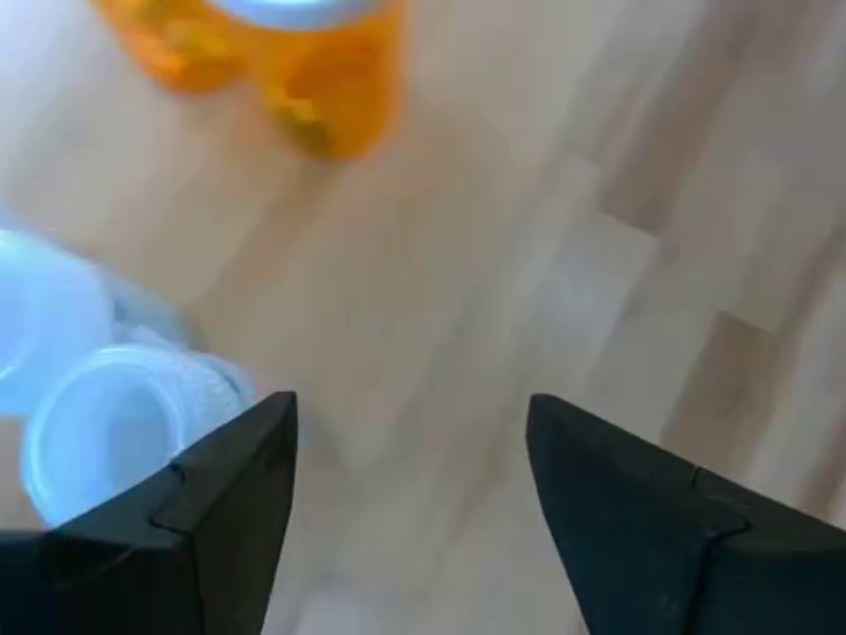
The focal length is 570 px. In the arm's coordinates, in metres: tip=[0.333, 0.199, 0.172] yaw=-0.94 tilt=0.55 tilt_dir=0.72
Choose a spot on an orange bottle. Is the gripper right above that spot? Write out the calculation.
Orange bottle: at (170, 29)
Spot straight below the gripper: (414, 434)
Gap right in the image ≈ -0.066 m
Gap up in the image ≈ 0.105 m
Image right, in the arm's axes = (cos(yaw), sin(yaw)) = (cos(-0.94), sin(-0.94)) = (0.590, -0.808)
Image up, in the arm's axes = (-sin(yaw), cos(yaw)) = (0.808, 0.590)
Move = gap right × image right + gap up × image up = -0.066 × (0.590, -0.808) + 0.105 × (0.808, 0.590) = (0.046, 0.115) m
Target = tip + move = (0.333, 0.199) + (0.046, 0.115) = (0.379, 0.314) m
Length of the move = √(0.046² + 0.115²) = 0.124 m
Lined up (within 0.02 m)? 0.124 ≥ 0.02, so no
